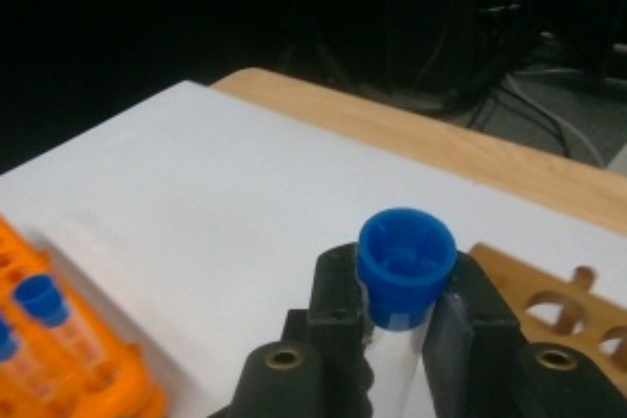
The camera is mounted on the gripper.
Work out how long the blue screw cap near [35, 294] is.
2.2 cm
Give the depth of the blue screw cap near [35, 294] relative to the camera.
18.6 cm
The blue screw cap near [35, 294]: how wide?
1.5 cm
